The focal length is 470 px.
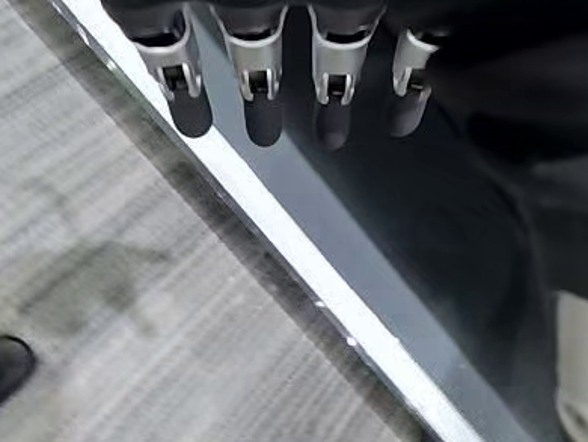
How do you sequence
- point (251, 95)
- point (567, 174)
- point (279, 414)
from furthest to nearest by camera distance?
point (279, 414), point (251, 95), point (567, 174)

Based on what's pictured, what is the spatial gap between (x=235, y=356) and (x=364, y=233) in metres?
0.245

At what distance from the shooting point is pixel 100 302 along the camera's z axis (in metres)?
0.586

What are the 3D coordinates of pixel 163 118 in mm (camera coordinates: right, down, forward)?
(-132, -103, 498)

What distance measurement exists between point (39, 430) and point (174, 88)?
540mm

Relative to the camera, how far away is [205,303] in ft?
2.080

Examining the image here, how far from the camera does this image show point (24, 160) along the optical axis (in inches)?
22.90

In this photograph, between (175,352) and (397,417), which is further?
(397,417)

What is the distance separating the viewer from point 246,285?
66.1cm

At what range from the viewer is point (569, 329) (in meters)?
0.059

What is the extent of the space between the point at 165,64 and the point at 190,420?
1.843 ft

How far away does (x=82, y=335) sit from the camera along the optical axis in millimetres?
572

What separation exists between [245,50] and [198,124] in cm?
3.4

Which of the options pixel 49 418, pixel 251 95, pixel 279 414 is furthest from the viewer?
pixel 279 414

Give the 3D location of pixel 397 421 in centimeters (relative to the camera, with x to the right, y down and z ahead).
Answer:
(16.2, 31.8, 72.2)

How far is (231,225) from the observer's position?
667 mm

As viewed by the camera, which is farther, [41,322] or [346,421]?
[346,421]

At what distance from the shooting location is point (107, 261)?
0.597 m

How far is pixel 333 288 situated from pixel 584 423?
0.467m

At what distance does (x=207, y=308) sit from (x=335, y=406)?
241mm

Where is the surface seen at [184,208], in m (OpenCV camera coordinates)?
(-0.146, -0.015, 0.645)

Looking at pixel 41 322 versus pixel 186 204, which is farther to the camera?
pixel 186 204

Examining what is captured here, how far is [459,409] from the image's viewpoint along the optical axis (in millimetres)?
581
